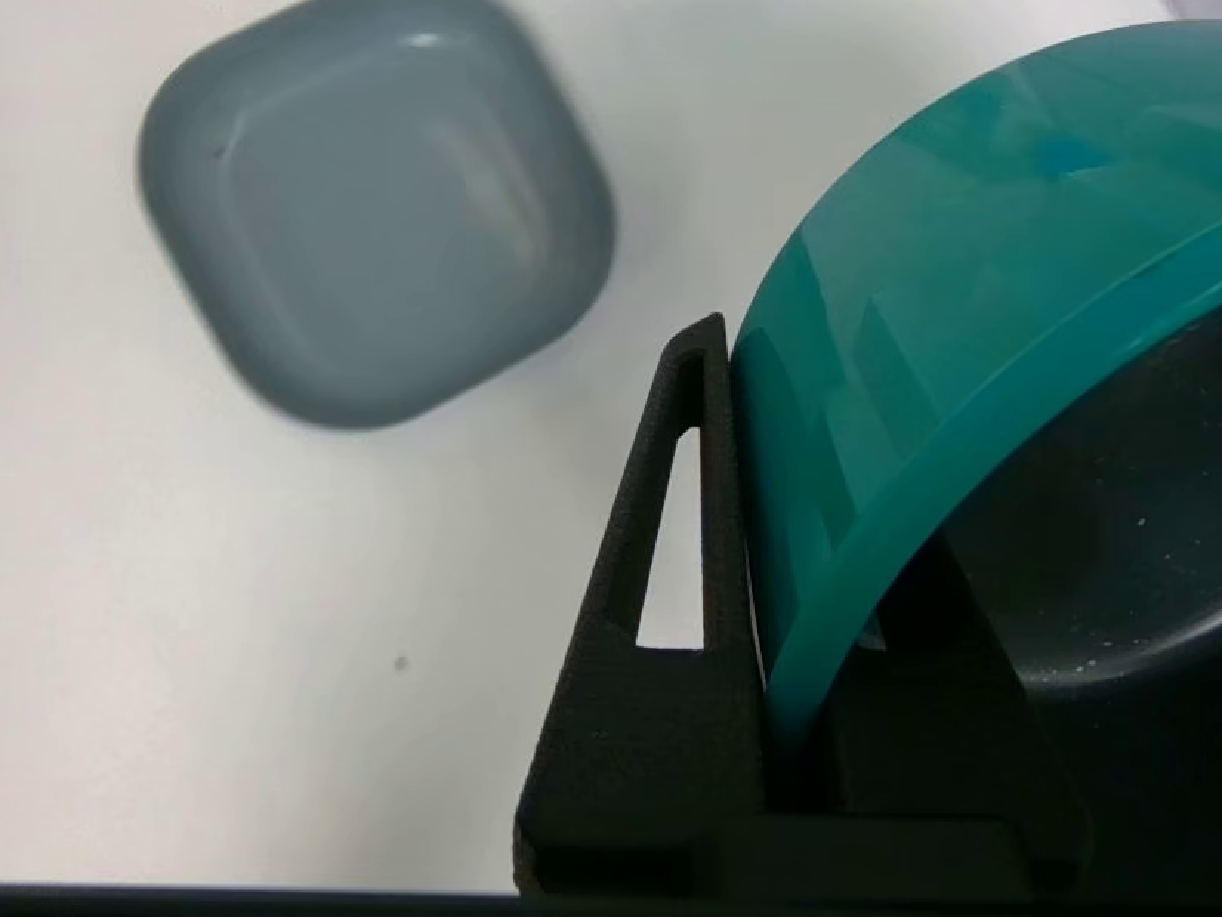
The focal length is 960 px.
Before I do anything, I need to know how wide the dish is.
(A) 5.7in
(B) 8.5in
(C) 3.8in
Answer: (A) 5.7in
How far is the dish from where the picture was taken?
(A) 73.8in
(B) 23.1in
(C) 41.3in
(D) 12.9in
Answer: (D) 12.9in
